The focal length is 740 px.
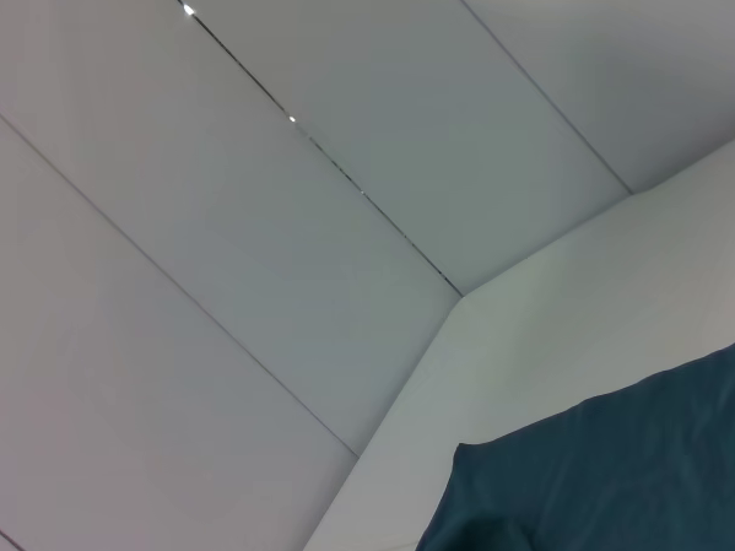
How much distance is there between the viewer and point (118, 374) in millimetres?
1003

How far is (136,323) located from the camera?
1049mm

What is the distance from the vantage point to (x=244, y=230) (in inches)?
47.77

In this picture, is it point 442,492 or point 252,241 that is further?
point 252,241

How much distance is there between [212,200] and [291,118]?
0.247m

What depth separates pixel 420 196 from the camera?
4.263 ft

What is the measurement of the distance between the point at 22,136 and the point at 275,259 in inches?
15.95

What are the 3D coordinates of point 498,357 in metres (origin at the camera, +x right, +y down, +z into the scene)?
(0.174, 0.109, 0.984)

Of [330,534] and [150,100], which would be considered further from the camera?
[150,100]

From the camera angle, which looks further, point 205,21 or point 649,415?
point 205,21

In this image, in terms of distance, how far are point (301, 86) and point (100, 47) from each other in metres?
0.326

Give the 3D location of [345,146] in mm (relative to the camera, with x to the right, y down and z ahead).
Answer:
(-39, -230, 1328)

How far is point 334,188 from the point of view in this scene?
1.342 m

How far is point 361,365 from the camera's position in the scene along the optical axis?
1.221m

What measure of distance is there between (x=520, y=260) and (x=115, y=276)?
2.119 ft

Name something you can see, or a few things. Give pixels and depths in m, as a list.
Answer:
- wall (223, 230): 1.192 m

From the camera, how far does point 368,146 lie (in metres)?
1.299

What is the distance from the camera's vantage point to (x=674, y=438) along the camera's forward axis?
557 mm
